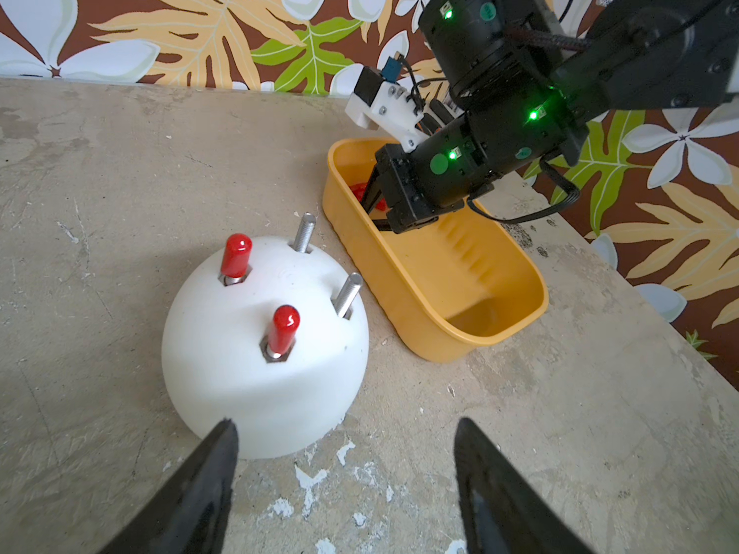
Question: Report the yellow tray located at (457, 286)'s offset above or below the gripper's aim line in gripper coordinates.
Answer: down by 117 mm

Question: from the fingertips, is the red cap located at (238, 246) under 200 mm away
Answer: yes

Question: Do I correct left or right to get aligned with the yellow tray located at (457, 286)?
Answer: right

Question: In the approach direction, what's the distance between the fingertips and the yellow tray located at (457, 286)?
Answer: about 260 mm

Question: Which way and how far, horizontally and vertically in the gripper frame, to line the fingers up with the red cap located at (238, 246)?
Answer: left by 49 mm; up by 23 mm

